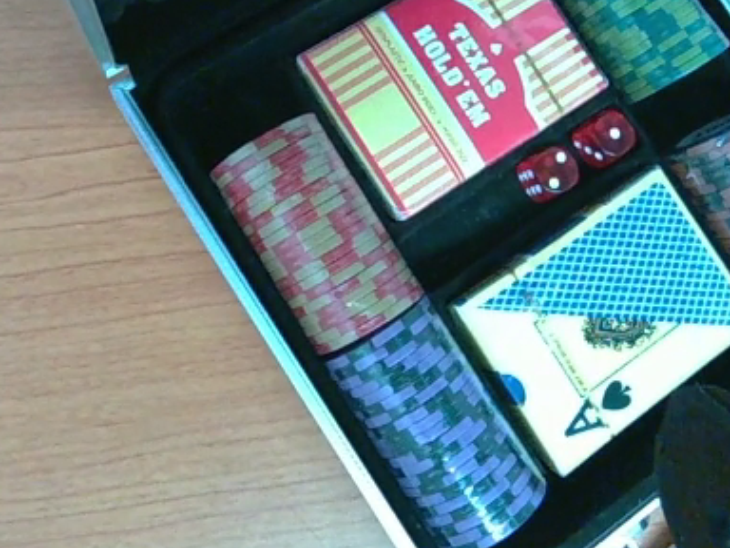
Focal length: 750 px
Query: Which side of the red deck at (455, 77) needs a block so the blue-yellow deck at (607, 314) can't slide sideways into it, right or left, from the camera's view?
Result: Right.
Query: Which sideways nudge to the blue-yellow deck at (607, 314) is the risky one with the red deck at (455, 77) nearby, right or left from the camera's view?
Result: Left.
